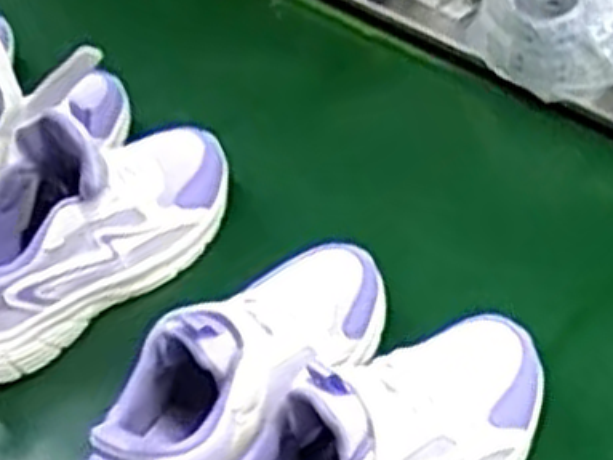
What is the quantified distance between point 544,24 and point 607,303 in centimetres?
22.6

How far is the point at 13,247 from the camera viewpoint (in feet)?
2.625

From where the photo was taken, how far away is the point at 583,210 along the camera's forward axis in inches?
35.38

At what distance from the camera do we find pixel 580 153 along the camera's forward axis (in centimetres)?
93.9

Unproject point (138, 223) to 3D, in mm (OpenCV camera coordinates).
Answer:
(-118, -5, 824)

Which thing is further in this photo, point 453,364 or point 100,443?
point 453,364

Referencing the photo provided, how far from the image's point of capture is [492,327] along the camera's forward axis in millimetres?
738

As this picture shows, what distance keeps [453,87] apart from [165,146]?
287 millimetres

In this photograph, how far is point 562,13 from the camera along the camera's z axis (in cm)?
90.0

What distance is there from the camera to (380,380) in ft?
2.225

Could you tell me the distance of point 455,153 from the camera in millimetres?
1009

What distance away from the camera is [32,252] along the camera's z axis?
76.1cm

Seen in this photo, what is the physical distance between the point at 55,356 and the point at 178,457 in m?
0.188

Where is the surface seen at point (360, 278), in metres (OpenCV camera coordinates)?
(0.036, 0.031, 0.774)

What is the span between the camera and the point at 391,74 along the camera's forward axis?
1093mm

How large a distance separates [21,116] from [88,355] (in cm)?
17.6

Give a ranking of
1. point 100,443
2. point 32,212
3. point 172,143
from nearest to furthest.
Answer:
point 100,443, point 32,212, point 172,143

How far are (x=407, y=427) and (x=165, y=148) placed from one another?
33.0 centimetres

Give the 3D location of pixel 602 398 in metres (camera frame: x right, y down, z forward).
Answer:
(0.191, 0.108, 0.766)

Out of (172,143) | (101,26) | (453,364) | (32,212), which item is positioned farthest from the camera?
(101,26)

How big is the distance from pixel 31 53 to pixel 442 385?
65.3 centimetres
